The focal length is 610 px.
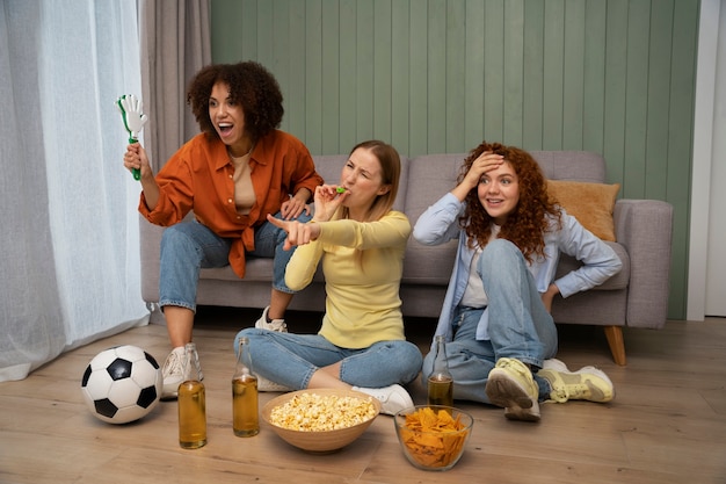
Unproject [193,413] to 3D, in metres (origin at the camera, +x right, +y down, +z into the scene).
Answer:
(-0.40, 0.41, 1.45)

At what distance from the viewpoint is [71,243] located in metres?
2.52

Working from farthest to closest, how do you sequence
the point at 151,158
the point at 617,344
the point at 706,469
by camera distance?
the point at 151,158, the point at 617,344, the point at 706,469

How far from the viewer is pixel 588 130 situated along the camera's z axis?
10.4 feet

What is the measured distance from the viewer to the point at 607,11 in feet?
10.1

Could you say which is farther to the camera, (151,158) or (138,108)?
(151,158)

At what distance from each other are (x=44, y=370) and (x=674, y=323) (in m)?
2.79

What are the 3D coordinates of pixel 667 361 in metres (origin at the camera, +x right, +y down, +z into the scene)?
(1.12, 0.44, 2.26)

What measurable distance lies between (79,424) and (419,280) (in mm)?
1238

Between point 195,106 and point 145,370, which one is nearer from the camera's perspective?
point 145,370

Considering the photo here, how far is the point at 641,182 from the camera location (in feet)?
10.2

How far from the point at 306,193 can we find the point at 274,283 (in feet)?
1.22

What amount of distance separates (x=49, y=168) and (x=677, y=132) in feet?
9.51

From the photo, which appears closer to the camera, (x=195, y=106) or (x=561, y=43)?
(x=195, y=106)

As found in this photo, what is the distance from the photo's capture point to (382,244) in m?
1.73

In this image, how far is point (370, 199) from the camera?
72.7 inches

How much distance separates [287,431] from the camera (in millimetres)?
1341

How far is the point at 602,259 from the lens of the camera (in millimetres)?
2039

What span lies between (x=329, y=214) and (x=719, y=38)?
8.00ft

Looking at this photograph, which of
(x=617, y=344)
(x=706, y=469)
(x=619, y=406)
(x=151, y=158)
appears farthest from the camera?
(x=151, y=158)

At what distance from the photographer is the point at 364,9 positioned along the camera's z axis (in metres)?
3.37

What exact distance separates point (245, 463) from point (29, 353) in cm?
120

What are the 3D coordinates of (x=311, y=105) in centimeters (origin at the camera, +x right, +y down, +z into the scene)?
(-29, -78, 349)
